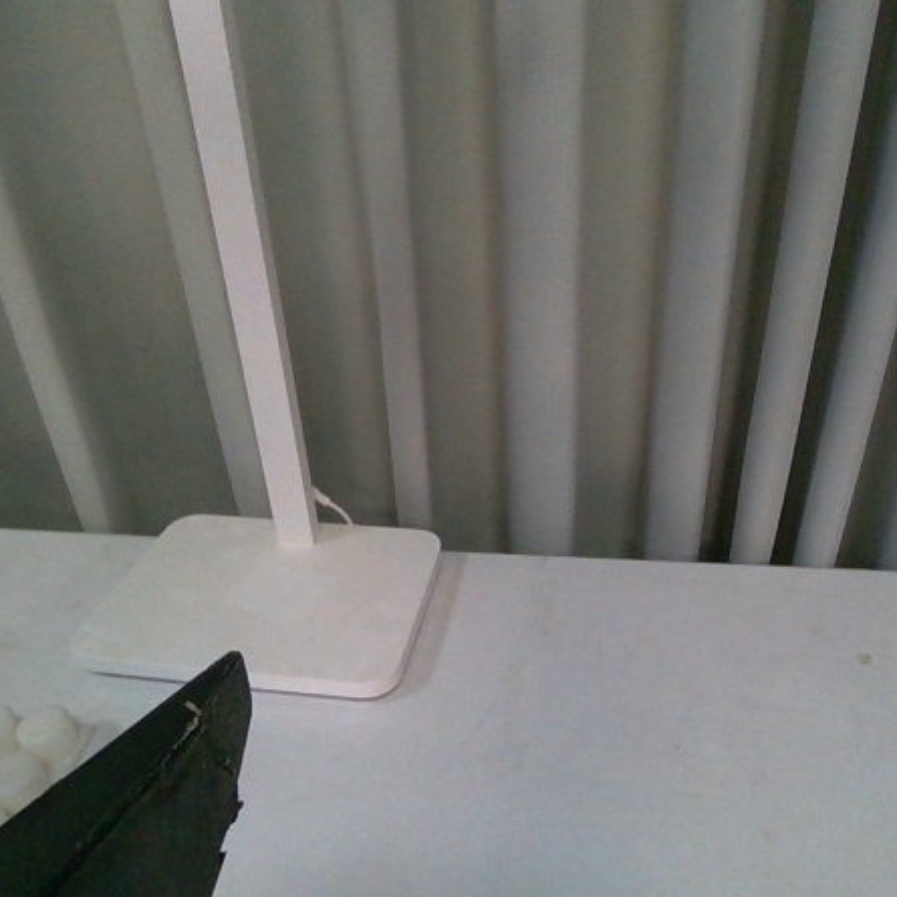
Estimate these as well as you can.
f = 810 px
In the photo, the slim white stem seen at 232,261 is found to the left of the gripper.
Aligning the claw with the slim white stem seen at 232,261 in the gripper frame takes 15.5 cm to the left and 4.0 cm down.
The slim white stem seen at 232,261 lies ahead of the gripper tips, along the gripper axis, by 37.0 cm.
